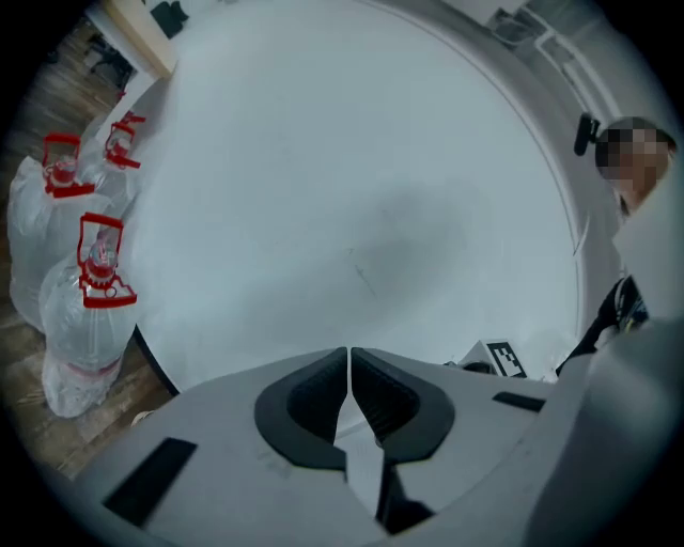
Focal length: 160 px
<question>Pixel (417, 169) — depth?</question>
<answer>374 mm</answer>
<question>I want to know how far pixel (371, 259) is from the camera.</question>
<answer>382 mm</answer>
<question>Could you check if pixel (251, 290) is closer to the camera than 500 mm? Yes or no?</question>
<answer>yes</answer>
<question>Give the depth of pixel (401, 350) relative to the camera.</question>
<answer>390 mm</answer>
